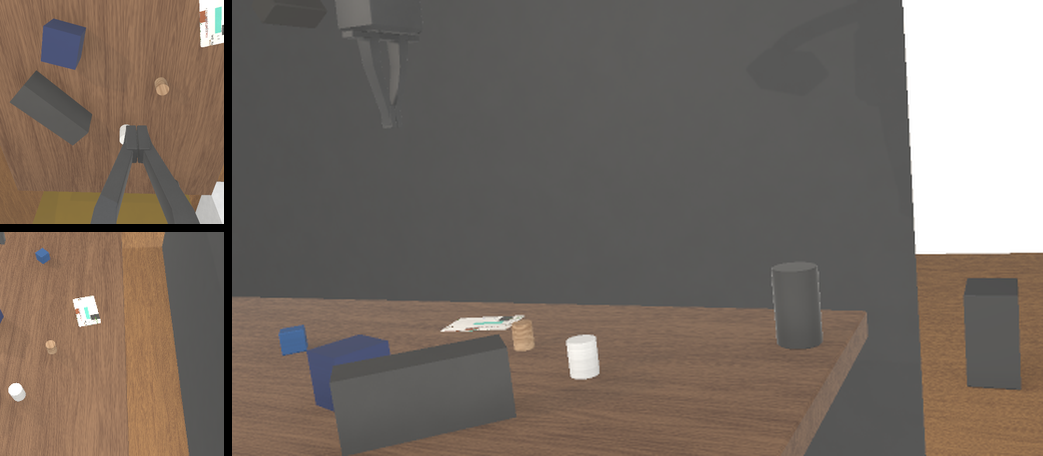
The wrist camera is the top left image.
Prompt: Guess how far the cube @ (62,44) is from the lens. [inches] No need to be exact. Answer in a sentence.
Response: The camera is 12 inches from the cube @ (62,44).

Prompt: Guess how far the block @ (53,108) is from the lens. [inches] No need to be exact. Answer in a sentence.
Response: The camera is 14 inches from the block @ (53,108).

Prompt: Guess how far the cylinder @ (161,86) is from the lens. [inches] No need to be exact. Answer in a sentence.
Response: The camera is 14 inches from the cylinder @ (161,86).

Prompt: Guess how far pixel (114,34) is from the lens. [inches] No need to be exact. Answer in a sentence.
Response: The camera is 14 inches from pixel (114,34).

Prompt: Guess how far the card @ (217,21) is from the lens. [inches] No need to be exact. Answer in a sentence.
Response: The camera is 13 inches from the card @ (217,21).

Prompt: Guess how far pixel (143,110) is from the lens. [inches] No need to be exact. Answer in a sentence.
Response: The camera is 17 inches from pixel (143,110).

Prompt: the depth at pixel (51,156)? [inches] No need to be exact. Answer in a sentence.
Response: I'd say 20 inches.

